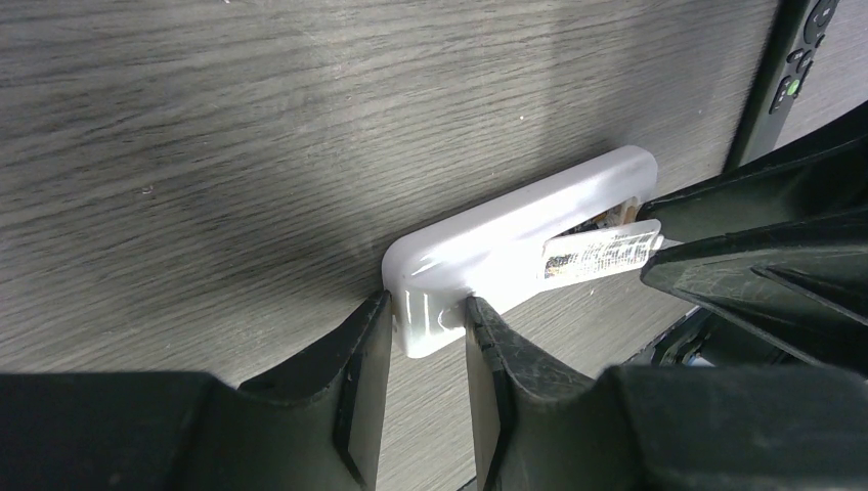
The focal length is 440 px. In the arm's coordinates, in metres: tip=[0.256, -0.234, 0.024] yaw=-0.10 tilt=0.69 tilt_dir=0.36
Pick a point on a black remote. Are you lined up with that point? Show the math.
Black remote: pixel (809, 25)
Where the gripper would land if lowered straight down: (424, 301)
Error right in the picture ≈ 0.237 m
Error up in the picture ≈ 0.069 m
Picture right, in the arm's axes = (cos(yaw), sin(yaw)) = (cos(-0.10), sin(-0.10)) = (0.995, -0.100)
Picture up, in the arm's axes = (-sin(yaw), cos(yaw)) = (0.100, 0.995)
Move = error right · picture right + error up · picture up = 0.237 · (0.995, -0.100) + 0.069 · (0.100, 0.995) = (0.243, 0.045) m
Goal = tip + move = (0.256, -0.234) + (0.243, 0.045) = (0.499, -0.189) m
Distance to move = √(0.243² + 0.045²) = 0.247 m
Lined up (within 0.02 m)? 0.247 ≥ 0.02, so no
